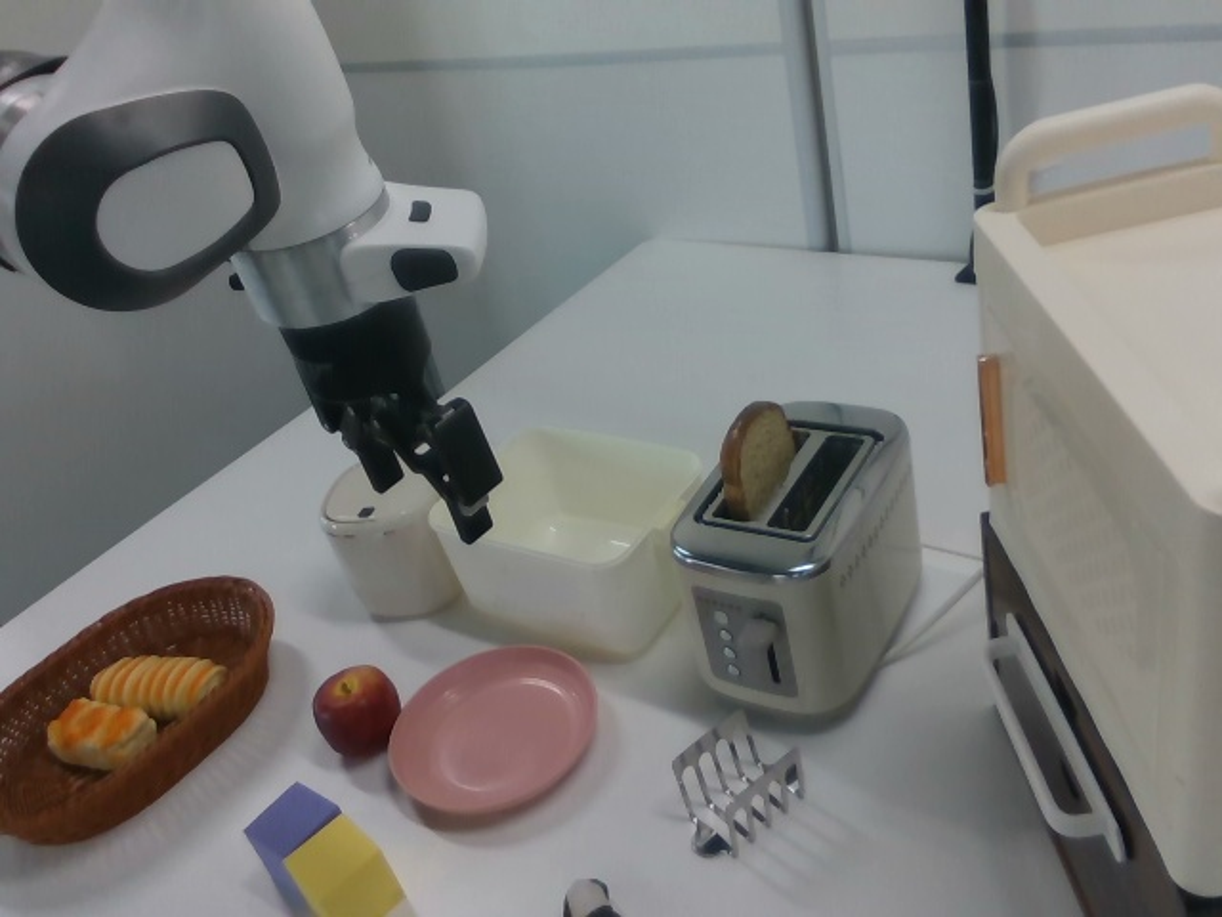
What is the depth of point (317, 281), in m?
0.582
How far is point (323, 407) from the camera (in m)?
0.730
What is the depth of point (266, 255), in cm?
57.2
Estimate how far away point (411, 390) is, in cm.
64.6
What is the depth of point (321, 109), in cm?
54.5
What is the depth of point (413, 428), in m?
0.654
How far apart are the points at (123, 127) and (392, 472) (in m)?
0.320
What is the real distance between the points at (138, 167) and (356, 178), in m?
0.119
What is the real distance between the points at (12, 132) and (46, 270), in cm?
6.0
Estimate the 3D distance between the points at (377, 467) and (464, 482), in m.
0.124
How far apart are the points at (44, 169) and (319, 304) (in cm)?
14.8
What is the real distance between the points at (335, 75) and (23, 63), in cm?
15.4
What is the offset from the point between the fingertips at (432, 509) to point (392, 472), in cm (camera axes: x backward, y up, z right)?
-2.4, 2.3, -3.0
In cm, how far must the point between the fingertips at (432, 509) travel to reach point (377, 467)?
4.8
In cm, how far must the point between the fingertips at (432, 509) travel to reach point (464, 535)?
5.1
